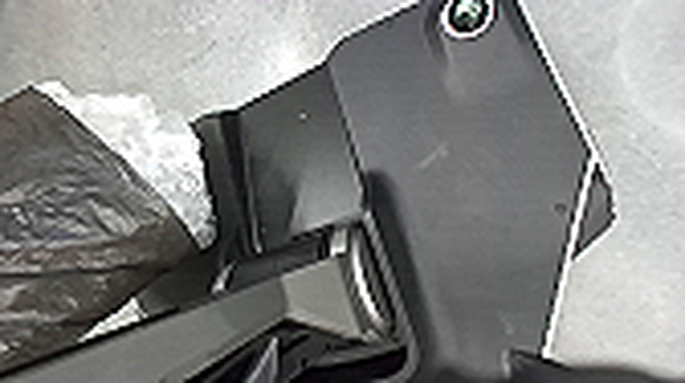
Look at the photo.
In this image, which is closer: the spot at pixel (422, 116) or the spot at pixel (242, 291)?
(A) the spot at pixel (242, 291) (B) the spot at pixel (422, 116)
Answer: A
From the camera's point of view, how much farther is the spot at pixel (576, 319) than the spot at pixel (576, 165)?
(A) 0.40 m (B) 0.24 m
Answer: B
Find the depth of the spot at pixel (295, 91).
(A) 0.25 m (B) 0.52 m
Answer: B
Check whether the distance from the camera to the spot at pixel (132, 246) exceeds 0.2 m.
(A) No (B) Yes
Answer: B
